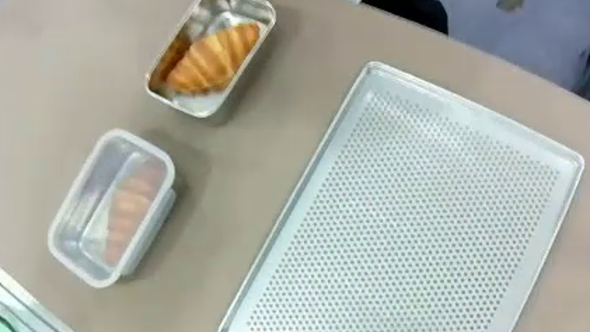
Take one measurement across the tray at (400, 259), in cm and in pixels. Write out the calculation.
Physical size ≈ 31.2 cm
Opposite edges: (293, 193), (518, 315)
Apparent size = √((518 − 293)² + (315 − 193)²) = 256 px
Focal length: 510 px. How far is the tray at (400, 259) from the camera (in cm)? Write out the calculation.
Distance = focal length × physical size ÷ apparent size = 510 × 31.2 ÷ 256 = 62.2 cm
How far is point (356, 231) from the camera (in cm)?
61.1
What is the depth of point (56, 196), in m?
0.70
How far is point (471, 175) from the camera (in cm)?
59.9
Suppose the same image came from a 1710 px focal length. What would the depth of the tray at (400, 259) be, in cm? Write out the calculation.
Distance = focal length × physical size ÷ apparent size = 1710 × 31.2 ÷ 256 = 208.4 cm
